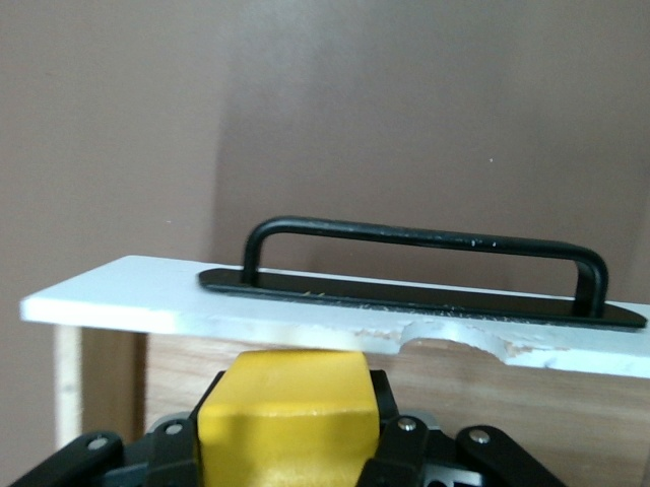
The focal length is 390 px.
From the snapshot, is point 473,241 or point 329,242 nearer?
point 473,241

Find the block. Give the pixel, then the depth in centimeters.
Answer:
[282, 407], 10.8 centimeters

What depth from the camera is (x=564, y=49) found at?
293 mm

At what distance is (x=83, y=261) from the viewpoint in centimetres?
33.0

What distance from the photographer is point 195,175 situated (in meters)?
0.316

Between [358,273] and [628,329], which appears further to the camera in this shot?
[358,273]

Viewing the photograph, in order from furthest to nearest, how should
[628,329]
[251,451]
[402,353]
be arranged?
[402,353] → [628,329] → [251,451]

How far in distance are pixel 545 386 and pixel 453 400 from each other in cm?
5.1

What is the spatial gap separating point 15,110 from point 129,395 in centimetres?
25.2

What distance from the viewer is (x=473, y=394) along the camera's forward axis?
0.218 m

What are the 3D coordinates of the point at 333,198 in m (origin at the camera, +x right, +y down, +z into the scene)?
(0.005, -0.038, 0.319)

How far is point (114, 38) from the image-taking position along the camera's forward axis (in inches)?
11.64

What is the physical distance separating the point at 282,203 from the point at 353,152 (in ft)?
0.229

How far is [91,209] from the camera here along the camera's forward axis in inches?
12.68

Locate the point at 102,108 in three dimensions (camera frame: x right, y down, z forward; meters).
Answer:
(-0.177, -0.108, 0.306)

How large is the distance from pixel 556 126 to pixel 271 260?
250 millimetres

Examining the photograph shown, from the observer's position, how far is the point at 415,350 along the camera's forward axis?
213 millimetres

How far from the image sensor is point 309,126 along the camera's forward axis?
0.307m
